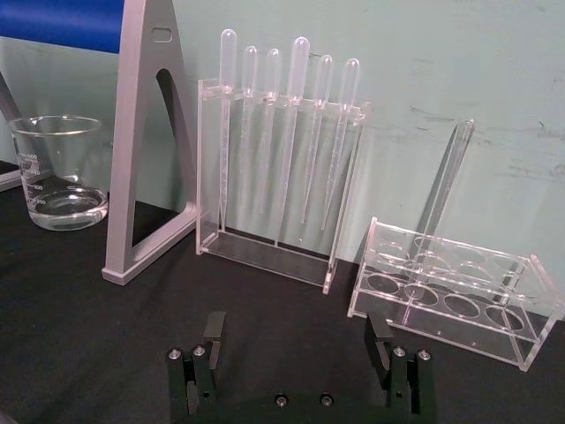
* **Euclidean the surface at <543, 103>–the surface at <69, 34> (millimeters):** 420
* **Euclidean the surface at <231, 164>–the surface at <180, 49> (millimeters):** 138
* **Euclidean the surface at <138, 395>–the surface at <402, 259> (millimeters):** 281
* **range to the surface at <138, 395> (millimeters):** 235
